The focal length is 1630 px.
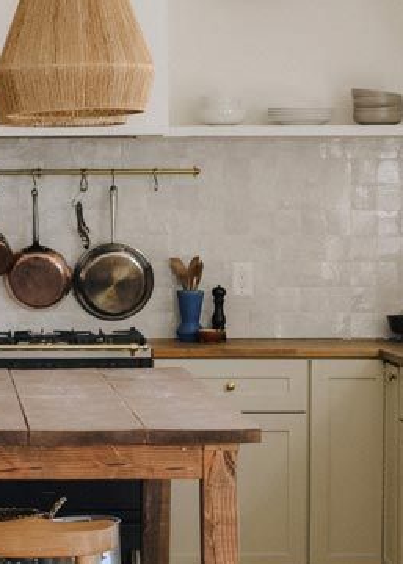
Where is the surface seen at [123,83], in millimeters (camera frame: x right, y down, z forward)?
(-194, -491, 4029)

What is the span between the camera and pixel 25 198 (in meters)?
6.53

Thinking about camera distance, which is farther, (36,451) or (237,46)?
(237,46)

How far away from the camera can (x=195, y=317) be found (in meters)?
6.44

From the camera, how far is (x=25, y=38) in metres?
4.05

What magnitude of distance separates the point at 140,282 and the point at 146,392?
6.49ft

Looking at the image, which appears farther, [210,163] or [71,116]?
[210,163]

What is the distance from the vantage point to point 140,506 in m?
5.92

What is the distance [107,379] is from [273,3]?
7.55 ft

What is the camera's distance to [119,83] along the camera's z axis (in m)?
4.02

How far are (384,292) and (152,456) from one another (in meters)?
2.98

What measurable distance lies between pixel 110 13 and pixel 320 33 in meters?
2.75

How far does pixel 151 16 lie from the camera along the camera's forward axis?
6.19m

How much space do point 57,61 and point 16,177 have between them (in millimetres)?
2537

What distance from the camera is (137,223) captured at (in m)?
6.60

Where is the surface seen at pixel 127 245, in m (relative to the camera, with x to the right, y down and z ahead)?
(-0.30, -0.15, 6.59)

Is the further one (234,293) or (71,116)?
(234,293)

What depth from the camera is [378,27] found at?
670cm

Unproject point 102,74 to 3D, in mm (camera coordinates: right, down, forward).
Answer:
(-243, -511, 4003)

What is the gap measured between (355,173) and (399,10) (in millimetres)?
689

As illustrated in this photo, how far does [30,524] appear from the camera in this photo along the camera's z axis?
376 centimetres
